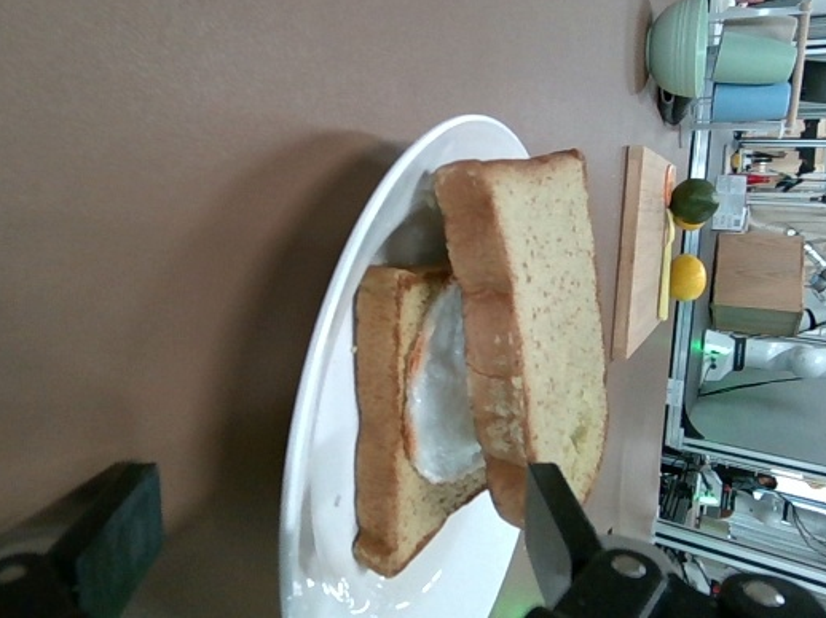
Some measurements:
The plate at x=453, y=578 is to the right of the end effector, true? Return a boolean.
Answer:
True
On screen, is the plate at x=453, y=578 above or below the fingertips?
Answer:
In the photo, the plate at x=453, y=578 is below the fingertips.
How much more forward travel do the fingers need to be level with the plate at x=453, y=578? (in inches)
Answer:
Something like 3.9 in.
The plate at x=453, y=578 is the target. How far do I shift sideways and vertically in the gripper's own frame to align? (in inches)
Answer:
Shift 1.6 in right and 3.8 in down.
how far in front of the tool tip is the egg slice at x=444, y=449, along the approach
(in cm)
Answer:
Approx. 6.3 cm.
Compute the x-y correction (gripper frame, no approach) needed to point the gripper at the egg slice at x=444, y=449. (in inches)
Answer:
You'd move 1.3 in right and 0.8 in down.
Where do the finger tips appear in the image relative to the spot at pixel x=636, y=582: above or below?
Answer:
In the image, the finger tips are above the spot at pixel x=636, y=582.
